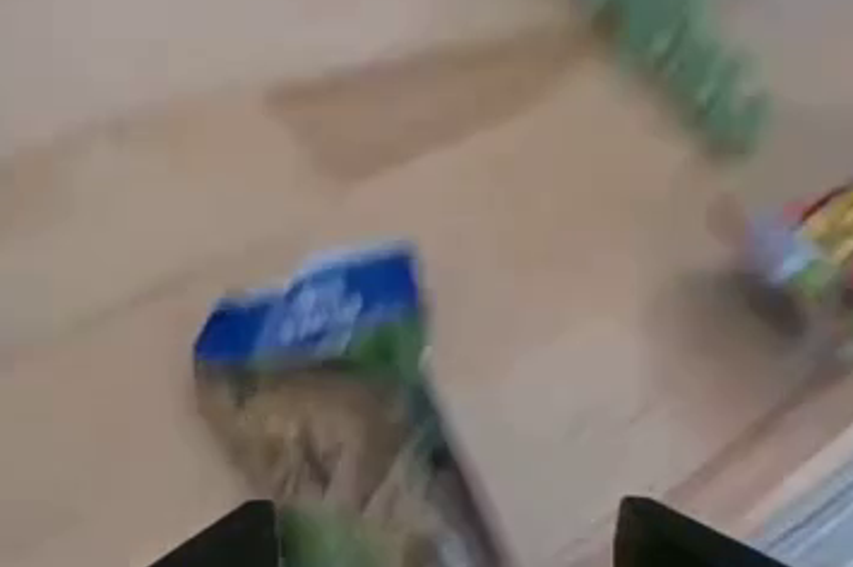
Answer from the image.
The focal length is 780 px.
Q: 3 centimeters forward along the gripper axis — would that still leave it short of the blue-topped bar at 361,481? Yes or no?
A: No
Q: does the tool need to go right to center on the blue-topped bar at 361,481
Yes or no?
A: No
